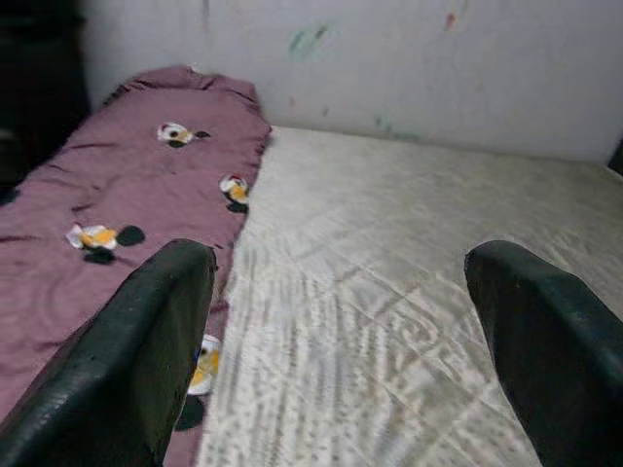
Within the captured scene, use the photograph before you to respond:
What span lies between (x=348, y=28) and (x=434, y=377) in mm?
1004

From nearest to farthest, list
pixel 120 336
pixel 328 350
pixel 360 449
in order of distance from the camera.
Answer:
pixel 120 336, pixel 360 449, pixel 328 350

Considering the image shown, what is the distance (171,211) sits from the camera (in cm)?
78.7

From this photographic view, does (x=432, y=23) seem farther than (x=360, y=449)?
Yes

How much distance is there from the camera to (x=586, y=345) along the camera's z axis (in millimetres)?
62

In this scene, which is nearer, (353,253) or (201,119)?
(353,253)

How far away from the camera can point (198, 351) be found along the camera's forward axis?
0.306 ft

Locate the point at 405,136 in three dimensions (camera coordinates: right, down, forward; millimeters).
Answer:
(315, -310, 1335)

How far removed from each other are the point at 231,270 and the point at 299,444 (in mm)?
318

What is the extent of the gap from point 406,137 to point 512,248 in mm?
1314

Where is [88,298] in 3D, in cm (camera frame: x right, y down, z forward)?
(-32.8, 10.2, 58.1)

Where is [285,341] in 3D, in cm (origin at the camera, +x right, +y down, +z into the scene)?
(-3.8, 16.7, 58.6)

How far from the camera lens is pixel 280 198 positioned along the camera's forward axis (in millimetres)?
917

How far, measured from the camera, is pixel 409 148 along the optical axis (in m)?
1.278

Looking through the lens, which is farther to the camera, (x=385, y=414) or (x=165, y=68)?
(x=165, y=68)

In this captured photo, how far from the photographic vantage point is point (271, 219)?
0.844 meters

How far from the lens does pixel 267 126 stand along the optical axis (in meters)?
1.135

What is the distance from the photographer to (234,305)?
632 mm

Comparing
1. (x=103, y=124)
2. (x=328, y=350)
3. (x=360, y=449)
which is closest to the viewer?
(x=360, y=449)

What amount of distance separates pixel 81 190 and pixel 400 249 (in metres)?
0.662

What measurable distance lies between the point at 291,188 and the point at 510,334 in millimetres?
896

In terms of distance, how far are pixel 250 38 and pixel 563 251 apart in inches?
39.72

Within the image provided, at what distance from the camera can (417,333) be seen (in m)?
0.632
